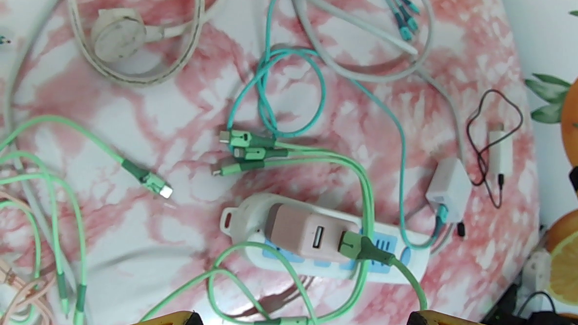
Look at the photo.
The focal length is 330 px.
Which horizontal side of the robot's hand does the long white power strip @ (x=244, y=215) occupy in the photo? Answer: left
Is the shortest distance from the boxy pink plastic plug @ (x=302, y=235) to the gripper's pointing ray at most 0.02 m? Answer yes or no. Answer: no
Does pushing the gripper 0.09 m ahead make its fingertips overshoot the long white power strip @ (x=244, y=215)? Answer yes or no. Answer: no
